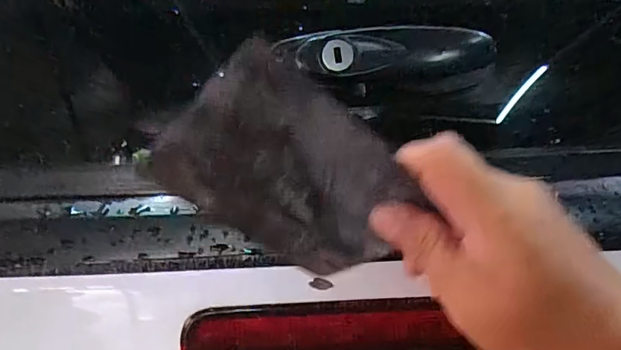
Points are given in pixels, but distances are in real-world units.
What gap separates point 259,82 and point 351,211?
0.089 meters

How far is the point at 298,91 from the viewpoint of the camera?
189 mm

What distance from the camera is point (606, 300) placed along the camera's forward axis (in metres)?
0.203

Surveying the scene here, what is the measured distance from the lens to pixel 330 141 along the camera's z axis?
20.6cm

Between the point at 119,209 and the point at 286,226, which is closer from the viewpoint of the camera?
the point at 286,226

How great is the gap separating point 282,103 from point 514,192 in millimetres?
103

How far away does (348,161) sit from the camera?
21.4 centimetres

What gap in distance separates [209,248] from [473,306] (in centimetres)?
14.9

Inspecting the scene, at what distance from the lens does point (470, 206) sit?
201mm

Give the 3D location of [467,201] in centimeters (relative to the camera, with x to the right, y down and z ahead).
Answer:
(6.4, 1.1, 20.2)

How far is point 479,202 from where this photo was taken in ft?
0.654

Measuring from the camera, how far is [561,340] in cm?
20.8

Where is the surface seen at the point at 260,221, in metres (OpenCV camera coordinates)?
(-0.026, 0.024, 0.255)

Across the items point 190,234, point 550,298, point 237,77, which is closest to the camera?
point 237,77

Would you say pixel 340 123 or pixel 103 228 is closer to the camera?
pixel 340 123

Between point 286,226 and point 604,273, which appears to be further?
point 286,226

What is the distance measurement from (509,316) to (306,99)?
125 mm

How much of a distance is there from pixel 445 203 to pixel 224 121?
3.87 inches

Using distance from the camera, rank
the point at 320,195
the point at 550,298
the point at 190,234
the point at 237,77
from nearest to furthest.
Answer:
the point at 237,77 → the point at 550,298 → the point at 320,195 → the point at 190,234

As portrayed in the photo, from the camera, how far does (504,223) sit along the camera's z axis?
0.645 feet

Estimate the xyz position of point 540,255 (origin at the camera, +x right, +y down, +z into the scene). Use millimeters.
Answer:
(92, 32, 197)

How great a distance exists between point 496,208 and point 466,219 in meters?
0.013

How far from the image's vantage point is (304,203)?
24.0cm
